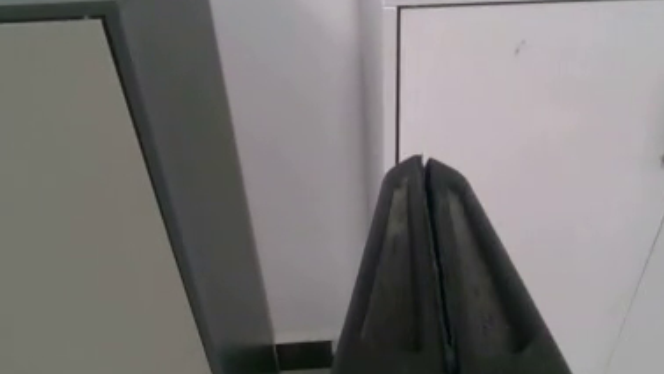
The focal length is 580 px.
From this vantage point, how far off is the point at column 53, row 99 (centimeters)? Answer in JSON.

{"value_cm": 52.2}

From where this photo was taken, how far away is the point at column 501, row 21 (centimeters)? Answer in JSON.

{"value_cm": 50.6}

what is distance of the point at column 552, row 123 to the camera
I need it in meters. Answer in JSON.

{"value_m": 0.570}

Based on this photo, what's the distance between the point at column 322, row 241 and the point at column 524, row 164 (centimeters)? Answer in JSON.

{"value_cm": 56.6}

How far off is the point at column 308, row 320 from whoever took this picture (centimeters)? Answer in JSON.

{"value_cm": 122.0}

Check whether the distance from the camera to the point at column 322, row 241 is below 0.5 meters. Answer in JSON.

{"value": false}

